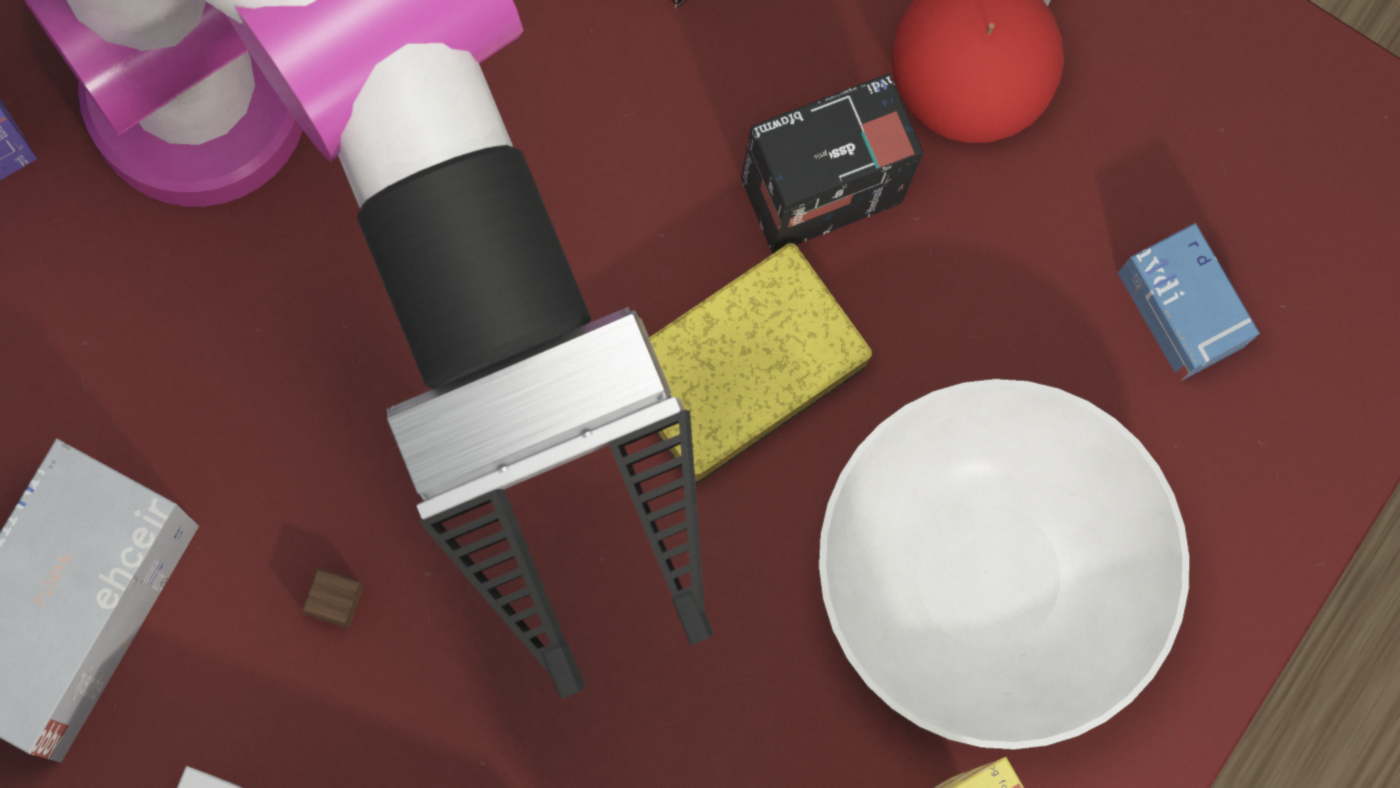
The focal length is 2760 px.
Is the box located at column 1187, row 302 in excess of 10 ft from the lens? Reply YES or NO. Answer: NO
Tell me the distance from the viewpoint to the cube located at column 332, row 598. Answer: approx. 4.2 ft
How far off is the bowl located at column 1004, row 564 from whoever took this picture? Answer: approx. 4.3 ft
closer one? the point at column 464, row 273 / the point at column 1001, row 299 Answer: the point at column 464, row 273
What's the camera's distance to the sponge located at column 756, row 357? Answer: approx. 4.3 ft
